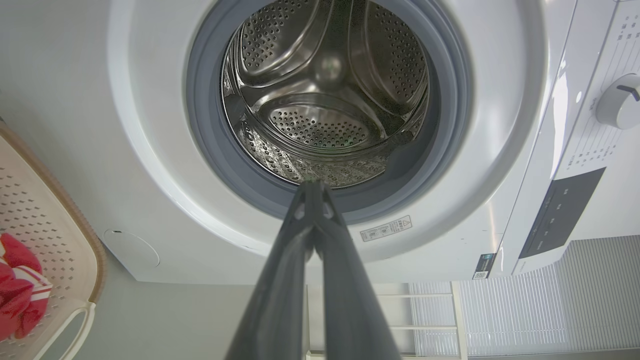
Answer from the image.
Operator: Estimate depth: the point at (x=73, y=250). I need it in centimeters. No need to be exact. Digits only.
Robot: 34
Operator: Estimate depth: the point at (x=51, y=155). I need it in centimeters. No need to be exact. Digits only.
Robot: 36
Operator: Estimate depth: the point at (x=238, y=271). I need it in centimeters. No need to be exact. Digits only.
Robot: 47
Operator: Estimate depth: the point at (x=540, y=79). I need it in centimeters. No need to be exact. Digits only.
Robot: 25
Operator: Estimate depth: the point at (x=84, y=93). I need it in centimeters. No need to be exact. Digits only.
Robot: 30
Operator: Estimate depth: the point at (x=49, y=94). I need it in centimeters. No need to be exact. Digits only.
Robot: 30
